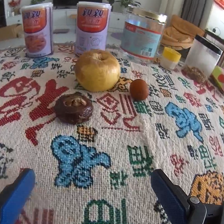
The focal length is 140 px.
Work out which of the dark wrinkled dried fruit at pixel x=74, y=109 and the yellow-lidded pot at pixel x=171, y=58 is closer to the camera.
Options: the dark wrinkled dried fruit | the yellow-lidded pot
the dark wrinkled dried fruit

Not the length, the width: how wide is the dark wrinkled dried fruit at pixel x=74, y=109?
Options: 9 cm | 4 cm
4 cm

Report the depth value at the small brown round fruit at pixel x=139, y=89.
Options: 18 cm | 26 cm
18 cm

Give the depth of the yellow apple at pixel x=98, y=71 relative to the camera.
Options: 54 cm | 97 cm | 17 cm | 30 cm
17 cm

